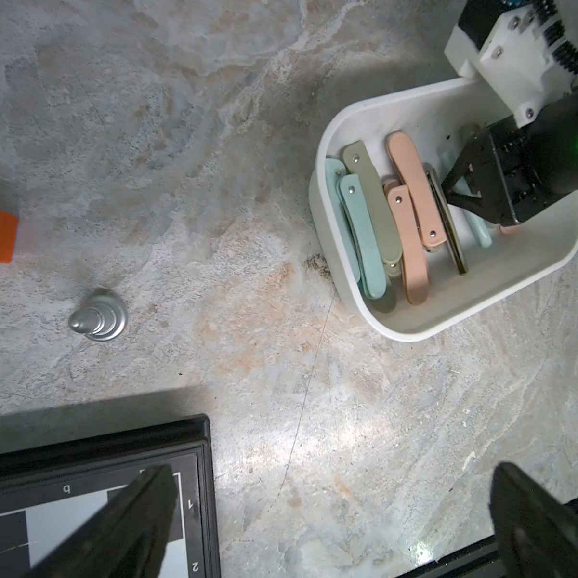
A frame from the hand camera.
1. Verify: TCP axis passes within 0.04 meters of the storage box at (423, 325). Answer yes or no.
no
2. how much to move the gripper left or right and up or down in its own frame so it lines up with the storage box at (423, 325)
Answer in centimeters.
7.1 centimeters right, 4.3 centimeters down
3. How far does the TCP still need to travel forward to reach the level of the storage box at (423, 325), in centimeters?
about 14.7 centimeters
